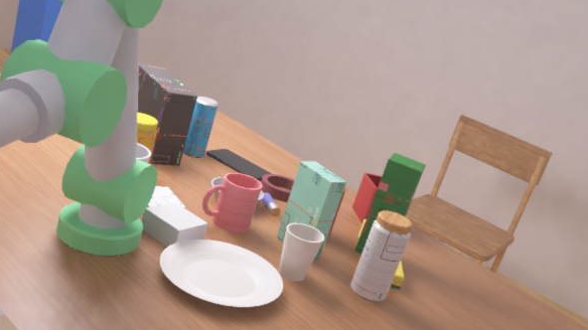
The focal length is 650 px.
> Which is farther out, the box @ (313, 200) or the can @ (200, 127)?
1. the can
2. the box
1. the can
> Which is farther out, the mug @ (234, 202) or the phone @ (238, 163)?
1. the mug
2. the phone
2. the phone
> Which is farther out, the point at (364, 184) or the point at (188, 214)?
1. the point at (188, 214)
2. the point at (364, 184)
2. the point at (364, 184)
> Which is farther out, the point at (186, 228) or the point at (67, 85)?
1. the point at (186, 228)
2. the point at (67, 85)
1. the point at (186, 228)
> Which is farther out, the point at (368, 286) or the point at (411, 254)?
1. the point at (411, 254)
2. the point at (368, 286)
1. the point at (411, 254)
> How far is the point at (251, 204) from me, looking through this camera?
1. 2.614 m
2. 0.546 m
3. 5.720 m
4. 1.195 m
4. 1.195 m
> Tell me the distance between the phone @ (238, 163) and the mug @ (234, 202).
1. 0.361 m
2. 0.214 m
1. 0.361 m
> Can you estimate how far the box @ (313, 200) is from the point at (186, 228)?
1. 0.232 m
2. 0.433 m
1. 0.232 m
